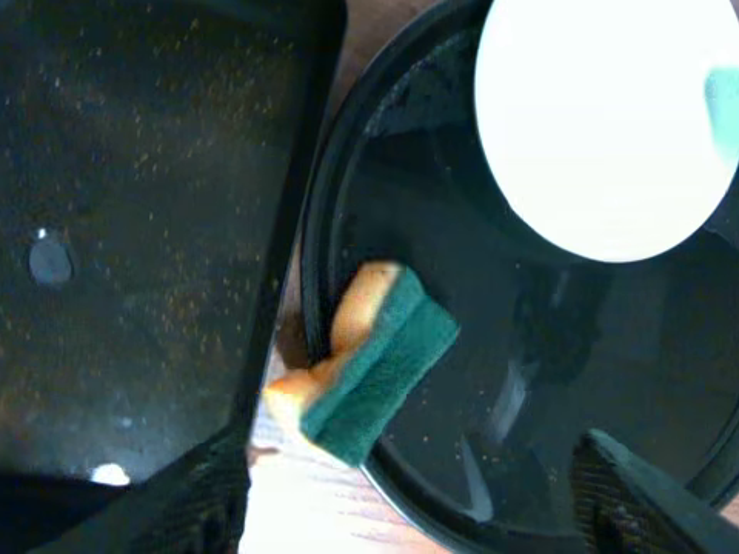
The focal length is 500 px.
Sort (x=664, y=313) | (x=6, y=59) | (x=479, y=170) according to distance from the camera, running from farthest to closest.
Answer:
(x=664, y=313)
(x=479, y=170)
(x=6, y=59)

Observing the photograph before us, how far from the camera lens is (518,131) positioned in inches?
10.92

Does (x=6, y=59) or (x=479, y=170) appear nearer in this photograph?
(x=6, y=59)

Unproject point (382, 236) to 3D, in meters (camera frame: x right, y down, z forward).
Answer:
(0.008, -0.022, 0.272)

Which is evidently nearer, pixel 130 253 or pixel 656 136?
pixel 130 253

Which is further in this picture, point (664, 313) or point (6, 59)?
point (664, 313)

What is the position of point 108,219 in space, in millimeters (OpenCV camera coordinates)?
(-120, -27, 241)

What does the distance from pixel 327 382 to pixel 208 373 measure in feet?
0.210

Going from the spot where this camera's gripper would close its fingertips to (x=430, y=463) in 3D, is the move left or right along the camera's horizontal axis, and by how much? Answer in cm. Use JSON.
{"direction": "right", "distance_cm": 2.8}

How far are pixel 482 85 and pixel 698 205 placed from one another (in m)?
0.157

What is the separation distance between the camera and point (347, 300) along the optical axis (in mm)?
246

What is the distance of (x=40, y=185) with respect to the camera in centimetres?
23.4

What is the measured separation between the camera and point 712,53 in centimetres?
28.7

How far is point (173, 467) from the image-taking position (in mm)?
77

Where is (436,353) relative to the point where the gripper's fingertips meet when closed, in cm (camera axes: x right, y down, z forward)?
(2.7, 0.4, 15.2)

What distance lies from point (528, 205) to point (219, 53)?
17.9 cm

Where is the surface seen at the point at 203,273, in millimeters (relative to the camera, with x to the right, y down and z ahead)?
(-80, -2, 251)

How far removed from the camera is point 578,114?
0.944ft

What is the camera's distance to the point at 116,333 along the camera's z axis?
0.794 feet

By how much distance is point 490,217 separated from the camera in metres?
0.289

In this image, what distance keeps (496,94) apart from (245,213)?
0.492ft

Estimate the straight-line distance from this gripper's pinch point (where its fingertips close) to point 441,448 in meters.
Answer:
0.200

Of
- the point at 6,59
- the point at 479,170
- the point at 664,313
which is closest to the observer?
the point at 6,59

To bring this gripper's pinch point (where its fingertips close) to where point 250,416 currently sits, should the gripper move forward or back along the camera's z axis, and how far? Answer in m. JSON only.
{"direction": "forward", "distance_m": 0.149}

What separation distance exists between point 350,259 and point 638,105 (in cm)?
20.3

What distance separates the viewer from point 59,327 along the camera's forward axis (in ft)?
0.776

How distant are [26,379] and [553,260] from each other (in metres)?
0.279
